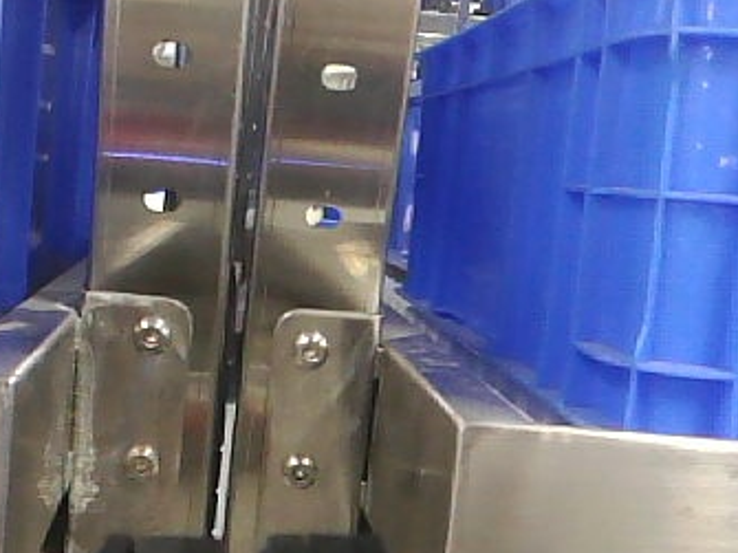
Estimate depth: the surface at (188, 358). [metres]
0.352m

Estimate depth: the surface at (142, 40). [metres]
0.317m

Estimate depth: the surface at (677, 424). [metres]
0.339m

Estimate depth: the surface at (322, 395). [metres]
0.377m

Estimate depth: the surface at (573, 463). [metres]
0.272m

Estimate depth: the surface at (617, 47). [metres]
0.342m

